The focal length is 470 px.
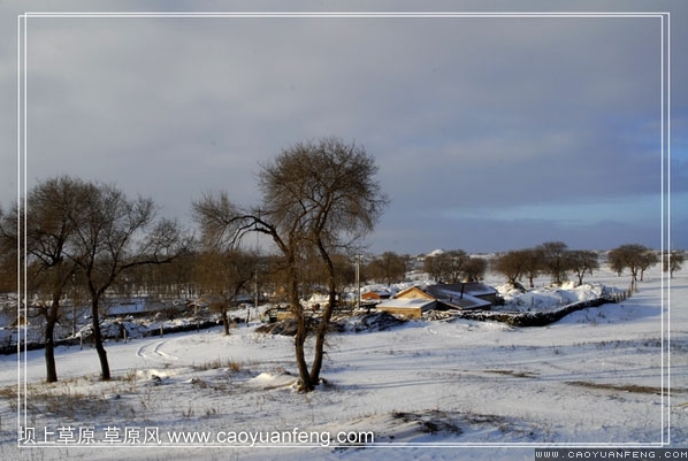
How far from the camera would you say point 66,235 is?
1911cm

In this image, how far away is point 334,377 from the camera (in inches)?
675

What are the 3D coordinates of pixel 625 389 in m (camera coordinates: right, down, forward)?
(8.37, 4.72, 14.00)

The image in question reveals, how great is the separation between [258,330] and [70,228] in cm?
1953

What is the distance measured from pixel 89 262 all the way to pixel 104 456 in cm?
1319

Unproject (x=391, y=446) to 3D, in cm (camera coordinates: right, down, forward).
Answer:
(82, 373, 811)

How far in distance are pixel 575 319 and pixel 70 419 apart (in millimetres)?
38366

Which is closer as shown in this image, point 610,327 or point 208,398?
point 208,398

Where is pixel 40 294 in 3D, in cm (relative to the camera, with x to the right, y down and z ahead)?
(-1333, 283, 2067)

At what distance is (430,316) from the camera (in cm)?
4070

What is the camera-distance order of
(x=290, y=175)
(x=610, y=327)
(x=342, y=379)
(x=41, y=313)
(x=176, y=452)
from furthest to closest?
(x=610, y=327) → (x=41, y=313) → (x=342, y=379) → (x=290, y=175) → (x=176, y=452)

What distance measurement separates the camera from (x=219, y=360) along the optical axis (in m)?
24.3

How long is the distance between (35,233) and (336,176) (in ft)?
42.7

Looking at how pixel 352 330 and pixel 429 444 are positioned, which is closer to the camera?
pixel 429 444

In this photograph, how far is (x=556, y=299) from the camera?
186 feet

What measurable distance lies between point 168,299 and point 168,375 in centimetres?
4998

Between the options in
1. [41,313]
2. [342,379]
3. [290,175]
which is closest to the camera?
[290,175]

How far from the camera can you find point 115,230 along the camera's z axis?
19.6 m

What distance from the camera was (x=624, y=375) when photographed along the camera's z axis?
16.2 meters

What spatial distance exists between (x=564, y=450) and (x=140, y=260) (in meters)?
18.1

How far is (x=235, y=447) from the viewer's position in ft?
27.7

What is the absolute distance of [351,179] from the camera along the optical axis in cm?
1361

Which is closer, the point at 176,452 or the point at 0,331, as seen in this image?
the point at 176,452
